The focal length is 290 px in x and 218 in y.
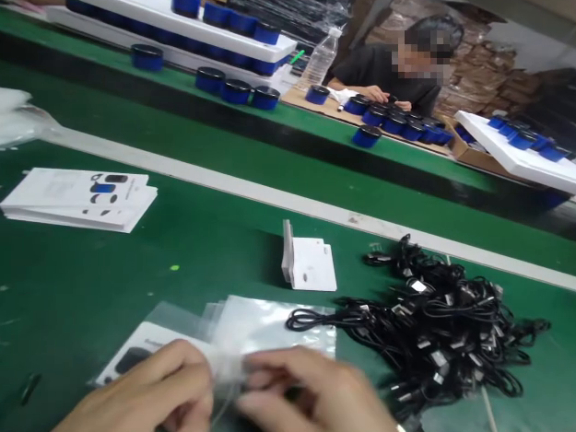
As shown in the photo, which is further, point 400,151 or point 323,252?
point 400,151

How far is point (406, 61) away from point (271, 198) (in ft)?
2.764

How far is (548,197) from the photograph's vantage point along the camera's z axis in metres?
0.739

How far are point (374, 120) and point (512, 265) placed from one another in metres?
0.557

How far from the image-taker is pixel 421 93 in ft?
3.162

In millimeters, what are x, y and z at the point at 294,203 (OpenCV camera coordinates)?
(11, -24, 429)

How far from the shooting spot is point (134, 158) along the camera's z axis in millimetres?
411

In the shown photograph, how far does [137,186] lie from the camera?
36.3 cm

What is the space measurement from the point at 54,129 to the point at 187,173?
0.577ft

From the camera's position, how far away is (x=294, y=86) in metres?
0.812

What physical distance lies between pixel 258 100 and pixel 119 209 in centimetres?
47.8

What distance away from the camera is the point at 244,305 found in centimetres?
31.7

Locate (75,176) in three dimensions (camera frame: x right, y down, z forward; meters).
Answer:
(-0.231, -0.061, 0.352)

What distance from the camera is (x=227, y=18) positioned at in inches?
23.11

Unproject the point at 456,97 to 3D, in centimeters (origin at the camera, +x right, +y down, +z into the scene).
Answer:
(238.1, -219.1, 345.2)

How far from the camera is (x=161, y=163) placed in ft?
1.371

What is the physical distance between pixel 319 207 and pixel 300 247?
9.5cm

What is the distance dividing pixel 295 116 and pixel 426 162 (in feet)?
1.209

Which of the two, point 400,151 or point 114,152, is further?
point 400,151

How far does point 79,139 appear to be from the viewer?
15.93 inches
